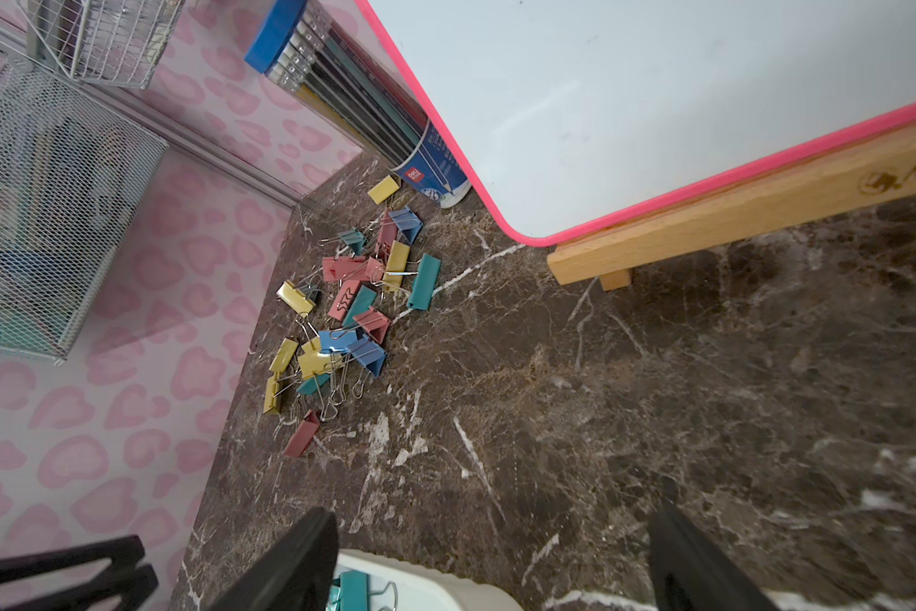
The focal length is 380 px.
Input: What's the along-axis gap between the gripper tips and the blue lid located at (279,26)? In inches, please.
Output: 10.1 in from the fingertips.
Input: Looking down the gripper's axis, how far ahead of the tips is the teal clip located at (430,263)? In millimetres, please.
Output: Around 306 mm forward.
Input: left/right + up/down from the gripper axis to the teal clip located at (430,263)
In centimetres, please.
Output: You'd move 5.9 cm to the left and 4.5 cm down.
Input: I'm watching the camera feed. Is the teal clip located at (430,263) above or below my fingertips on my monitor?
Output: The teal clip located at (430,263) appears above the fingertips in the 2D image.
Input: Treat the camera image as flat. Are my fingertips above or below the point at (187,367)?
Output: The fingertips appear below the point at (187,367) in the camera image.
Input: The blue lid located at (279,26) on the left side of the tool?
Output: Yes
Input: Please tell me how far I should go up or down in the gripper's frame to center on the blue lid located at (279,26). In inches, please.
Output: The up/down move of the end effector in its own frame that lines it up with the blue lid located at (279,26) is 5.3 in up.
